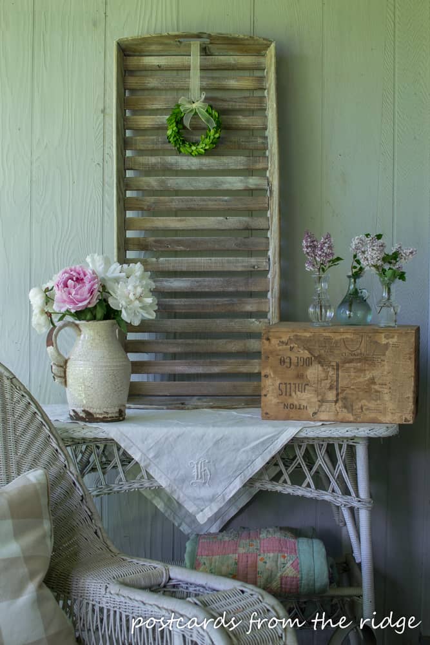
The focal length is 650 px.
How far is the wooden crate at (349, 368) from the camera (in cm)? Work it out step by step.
Edges: (260, 371), (417, 374)
Actual size ≈ 38.2 cm
Size in pixels = √((417 − 260)² + (374 − 371)²) = 157 px
Distance = focal length × actual size / size in pixels = 650 × 38.2 / 157 = 158.2 cm
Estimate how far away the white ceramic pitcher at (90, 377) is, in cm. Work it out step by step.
Edges: (92, 321), (92, 422)
Actual size ≈ 24.6 cm
Size in pixels = 422 − 321 = 101 px
Distance = focal length × actual size / size in pixels = 650 × 24.6 / 101 = 158.3 cm
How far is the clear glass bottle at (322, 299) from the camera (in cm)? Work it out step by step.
Edges: (321, 274), (321, 325)
Actual size ≈ 13.4 cm
Size in pixels = 325 − 274 = 51 px
Distance = focal length × actual size / size in pixels = 650 × 13.4 / 51 = 170.8 cm
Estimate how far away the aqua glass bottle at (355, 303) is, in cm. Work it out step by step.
Edges: (350, 275), (350, 325)
Actual size ≈ 13.3 cm
Size in pixels = 325 − 275 = 50 px
Distance = focal length × actual size / size in pixels = 650 × 13.3 / 50 = 172.9 cm
